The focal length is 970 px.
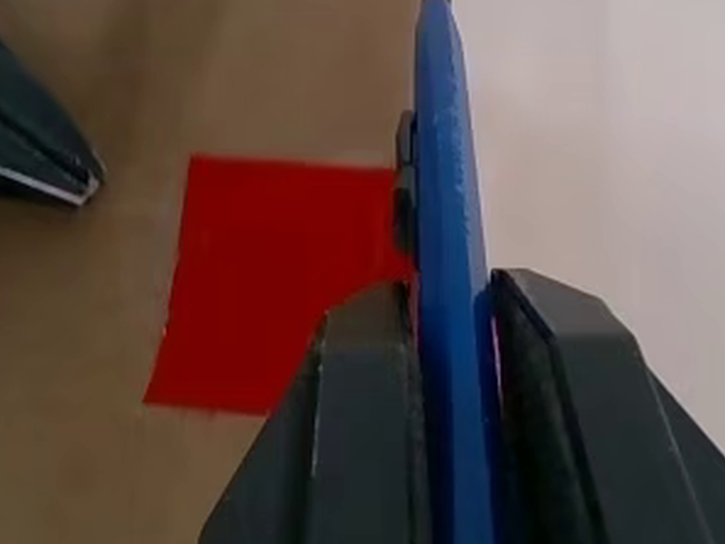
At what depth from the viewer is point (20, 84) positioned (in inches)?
5.81

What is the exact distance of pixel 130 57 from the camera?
0.165m

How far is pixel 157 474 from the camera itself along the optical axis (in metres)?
0.139

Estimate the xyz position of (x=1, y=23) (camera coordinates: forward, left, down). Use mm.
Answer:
(171, 64, -44)

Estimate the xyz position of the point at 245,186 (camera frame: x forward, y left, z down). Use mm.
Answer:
(154, 19, -14)

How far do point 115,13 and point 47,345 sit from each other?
6.0cm

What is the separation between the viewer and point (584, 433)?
66 millimetres

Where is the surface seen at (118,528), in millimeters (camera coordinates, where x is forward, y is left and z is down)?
(137, 34, 35)

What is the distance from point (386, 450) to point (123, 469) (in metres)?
0.083

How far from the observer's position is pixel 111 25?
6.59 inches

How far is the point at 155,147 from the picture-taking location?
15.8 cm

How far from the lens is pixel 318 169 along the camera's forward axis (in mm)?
153

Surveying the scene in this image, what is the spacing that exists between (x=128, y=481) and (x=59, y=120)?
0.056 m

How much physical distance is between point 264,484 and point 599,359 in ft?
0.086

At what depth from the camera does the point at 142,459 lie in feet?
0.461

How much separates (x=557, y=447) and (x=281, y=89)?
0.344ft

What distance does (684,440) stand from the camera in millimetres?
69
